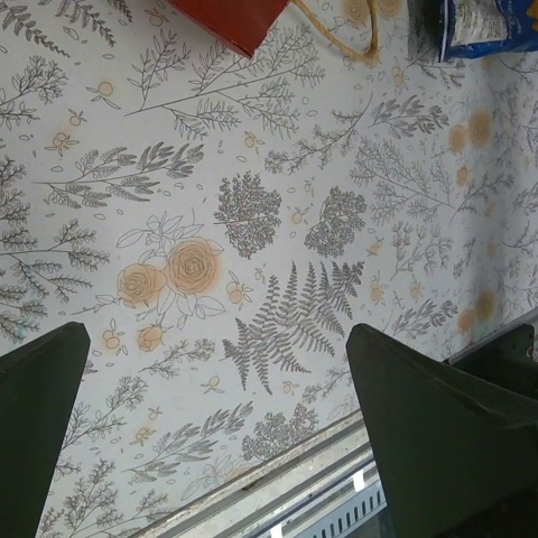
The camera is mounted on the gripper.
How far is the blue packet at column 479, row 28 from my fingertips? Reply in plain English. The blue packet at column 479, row 28 sits 0.439 m from the gripper's fingertips.
